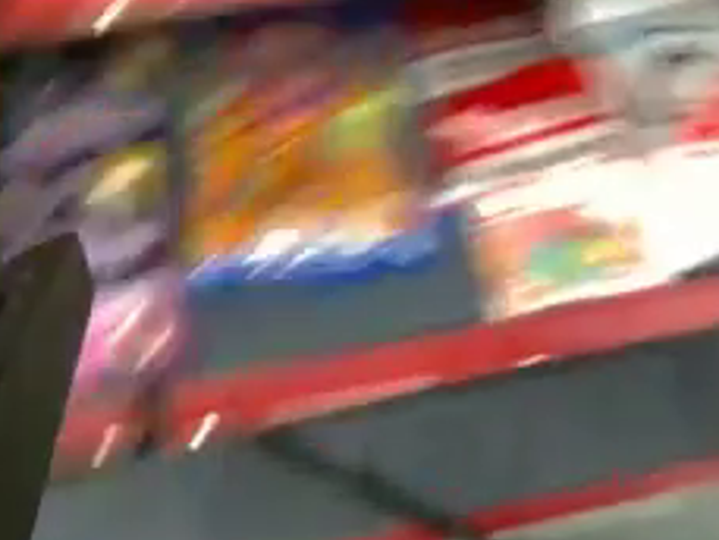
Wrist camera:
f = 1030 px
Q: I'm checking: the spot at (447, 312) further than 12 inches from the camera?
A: yes
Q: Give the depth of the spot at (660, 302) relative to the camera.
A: 69.6 centimeters
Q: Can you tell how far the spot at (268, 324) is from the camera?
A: 65.4 centimeters
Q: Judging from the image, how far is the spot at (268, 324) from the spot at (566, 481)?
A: 51.6 centimeters
